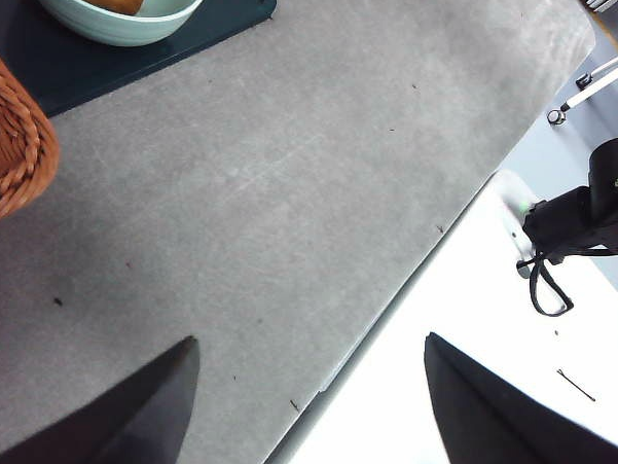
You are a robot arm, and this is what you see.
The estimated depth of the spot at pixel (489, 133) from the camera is 53.3 cm.
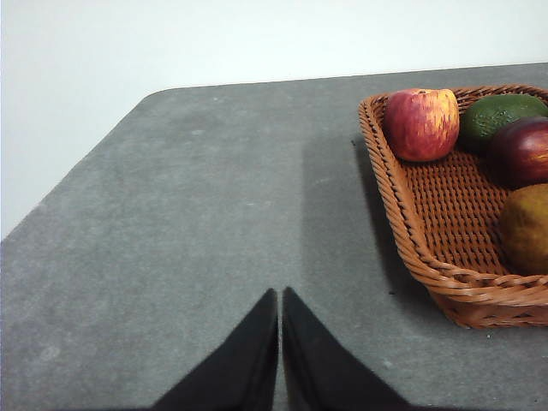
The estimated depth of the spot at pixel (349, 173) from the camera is 41.0 cm.
